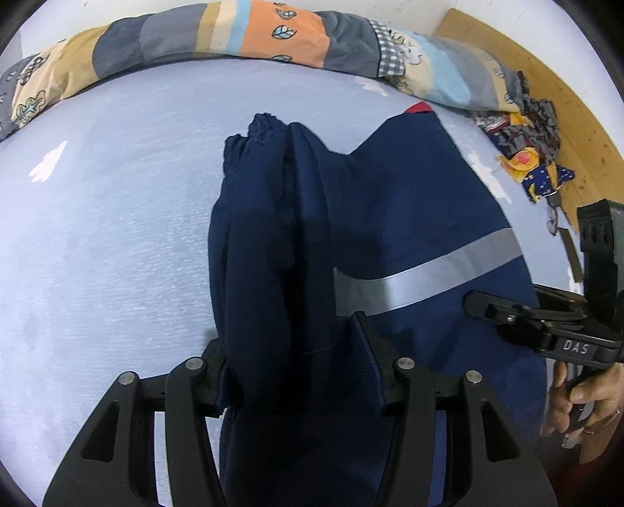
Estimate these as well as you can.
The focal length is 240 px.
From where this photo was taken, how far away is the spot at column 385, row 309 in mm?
135 millimeters

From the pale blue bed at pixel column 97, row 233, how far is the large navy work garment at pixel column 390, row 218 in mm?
235 millimeters

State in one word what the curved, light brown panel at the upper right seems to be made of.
Wood

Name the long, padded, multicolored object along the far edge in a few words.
A patchwork fabric bumper

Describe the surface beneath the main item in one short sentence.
It is a light blue fabric surface with small white shapes, like a bed.

